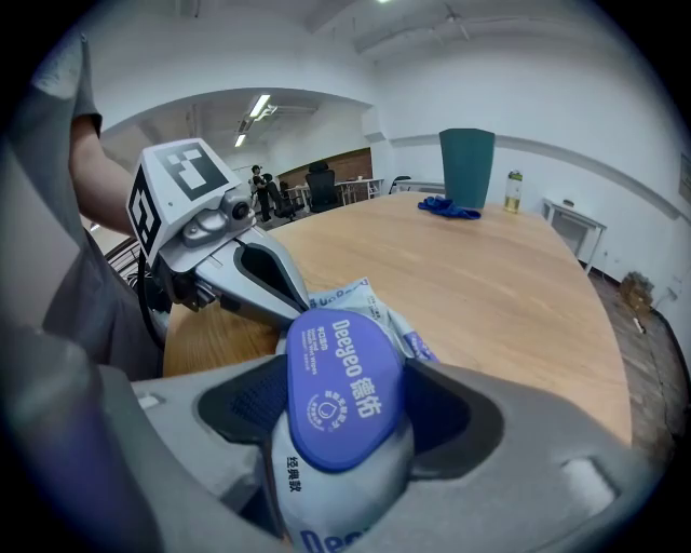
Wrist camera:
How far is pixel column 298, row 233 to pixel column 217, row 179? Give it in centimeters.
Answer: 32.2 centimeters.
From where this photo was taken, how far away is pixel column 354, row 366? Give it in centimeters.
Answer: 9.7 centimeters.
i need the depth for pixel column 298, row 233
Give it in centimeters.
Answer: 42.2 centimeters.
Please report the distance between the lens and pixel column 217, row 179. Give it in centimeters.
Answer: 10.3 centimeters.
Pixel column 350, row 138 — depth? Give it in centimeters.
Answer: 282.3 centimeters.
Give me the range from the camera to pixel column 351, row 139. Give it in centimeters.
Answer: 281.9 centimeters.
Compared with pixel column 462, row 212, is pixel column 441, row 373 closer to the camera? Return a boolean.
Answer: True
